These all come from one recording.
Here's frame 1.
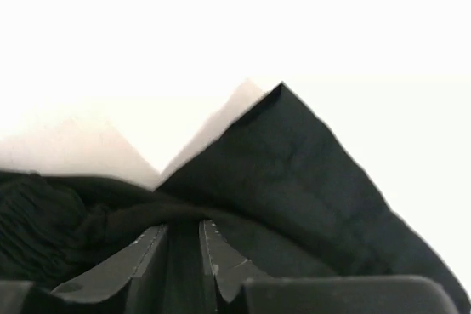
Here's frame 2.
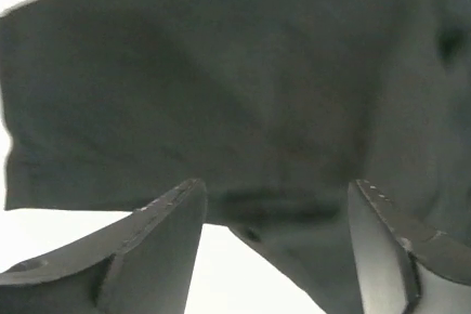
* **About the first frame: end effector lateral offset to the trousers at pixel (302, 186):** Right by 5.7 cm.
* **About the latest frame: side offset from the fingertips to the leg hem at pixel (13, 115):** Left by 13.2 cm.
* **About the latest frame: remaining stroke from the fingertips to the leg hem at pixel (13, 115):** 5.6 cm.
